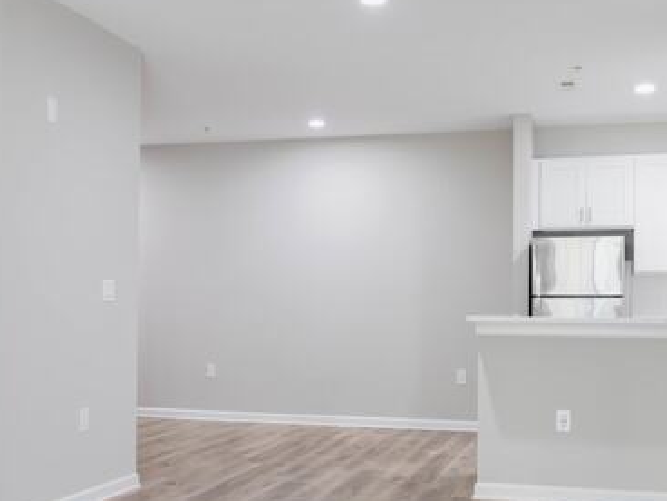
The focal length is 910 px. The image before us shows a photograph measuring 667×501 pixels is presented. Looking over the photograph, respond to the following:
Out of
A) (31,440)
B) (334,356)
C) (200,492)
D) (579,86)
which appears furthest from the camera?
(334,356)

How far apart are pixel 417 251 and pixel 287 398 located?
178 cm

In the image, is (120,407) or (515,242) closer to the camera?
(120,407)

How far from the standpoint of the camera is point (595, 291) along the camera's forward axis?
7.14 meters

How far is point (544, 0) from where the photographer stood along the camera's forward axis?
4.63 m

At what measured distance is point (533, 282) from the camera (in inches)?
286

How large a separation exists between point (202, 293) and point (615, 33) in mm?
4659

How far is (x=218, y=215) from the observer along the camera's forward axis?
28.0ft

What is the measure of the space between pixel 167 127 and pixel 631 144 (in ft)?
12.8

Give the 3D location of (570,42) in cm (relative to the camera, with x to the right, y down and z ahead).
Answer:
(137, -120, 536)

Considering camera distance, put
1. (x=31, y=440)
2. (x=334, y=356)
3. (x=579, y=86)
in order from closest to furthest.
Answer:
(x=31, y=440) → (x=579, y=86) → (x=334, y=356)

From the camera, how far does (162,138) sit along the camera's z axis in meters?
8.44

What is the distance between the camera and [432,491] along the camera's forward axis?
5262 mm

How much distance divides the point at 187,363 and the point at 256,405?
0.78 metres

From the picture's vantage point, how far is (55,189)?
4.57 meters

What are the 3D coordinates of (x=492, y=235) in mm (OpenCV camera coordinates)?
(1366, -130, 7881)

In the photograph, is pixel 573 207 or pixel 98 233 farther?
pixel 573 207

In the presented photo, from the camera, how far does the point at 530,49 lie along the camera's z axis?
5.51 metres

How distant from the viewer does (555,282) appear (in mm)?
7220

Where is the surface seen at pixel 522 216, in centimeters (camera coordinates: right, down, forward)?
(151, -26, 729)

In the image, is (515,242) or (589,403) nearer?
(589,403)

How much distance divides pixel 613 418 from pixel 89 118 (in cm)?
326

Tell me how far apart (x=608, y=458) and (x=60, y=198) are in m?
3.21
